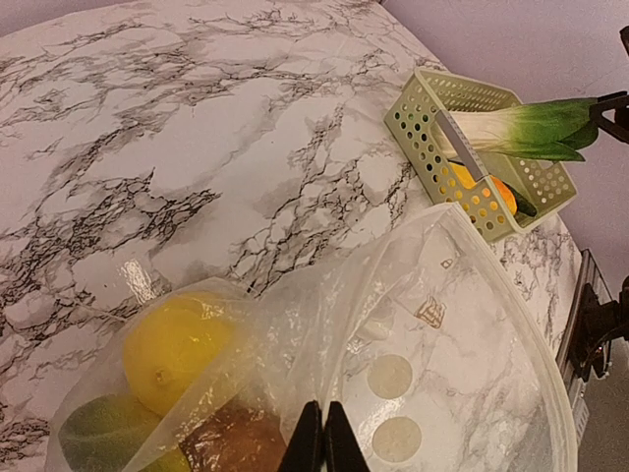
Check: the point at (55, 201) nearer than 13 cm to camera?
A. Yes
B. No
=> B
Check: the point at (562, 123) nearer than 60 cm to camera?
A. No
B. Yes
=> B
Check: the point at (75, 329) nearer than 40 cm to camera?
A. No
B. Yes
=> B
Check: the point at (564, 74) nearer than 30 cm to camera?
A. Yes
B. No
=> B
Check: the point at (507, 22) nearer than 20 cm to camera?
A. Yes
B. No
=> B
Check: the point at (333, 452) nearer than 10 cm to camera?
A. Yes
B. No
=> A
